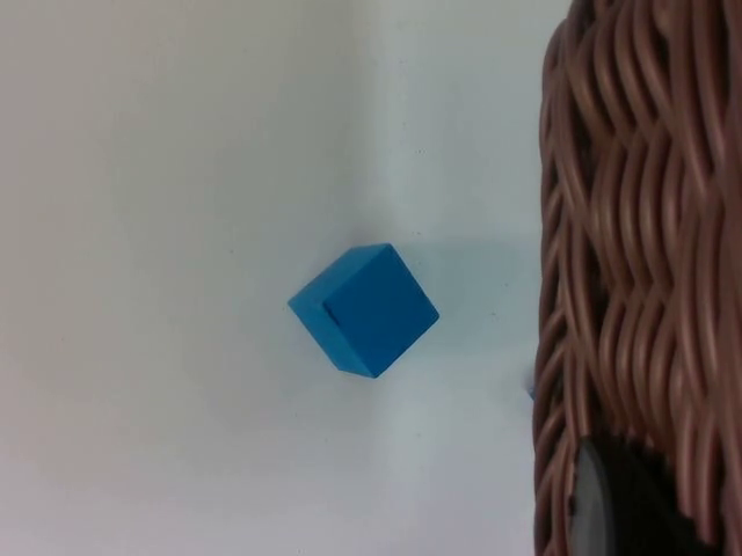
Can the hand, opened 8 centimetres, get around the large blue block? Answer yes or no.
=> yes
